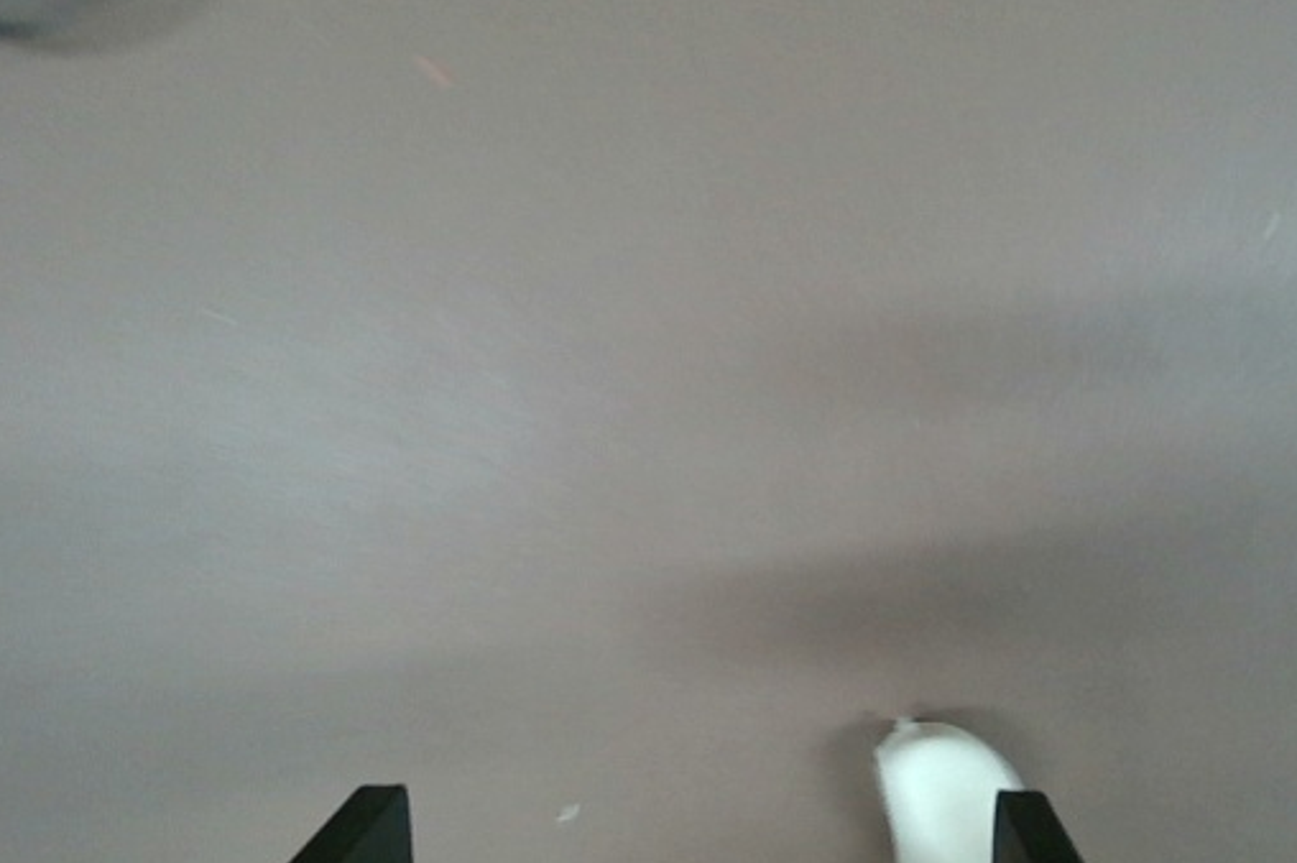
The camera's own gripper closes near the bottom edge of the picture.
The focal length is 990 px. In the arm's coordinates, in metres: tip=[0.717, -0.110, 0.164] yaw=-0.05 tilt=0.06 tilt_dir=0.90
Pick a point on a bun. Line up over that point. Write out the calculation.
Bun: pixel (940, 831)
Going straight down, the gripper lands at: (716, 649)
Offset right in the image: about 0.068 m
Offset up in the image: about -0.055 m
Image right, in the arm's axes = (cos(yaw), sin(yaw)) = (cos(-0.05), sin(-0.05)) = (0.999, -0.050)
Image up, in the arm's axes = (-sin(yaw), cos(yaw)) = (0.050, 0.999)
Move = offset right * image right + offset up * image up = 0.068 * (0.999, -0.050) + (-0.055) * (0.050, 0.999) = (0.065, -0.058) m
New position = tip + move = (0.717, -0.110) + (0.065, -0.058) = (0.782, -0.168) m
Length of the move = sqrt(0.065^2 + (-0.058)^2) = 0.087 m
Lined up before the move (within 0.02 m)? 0.087 >= 0.02, so no
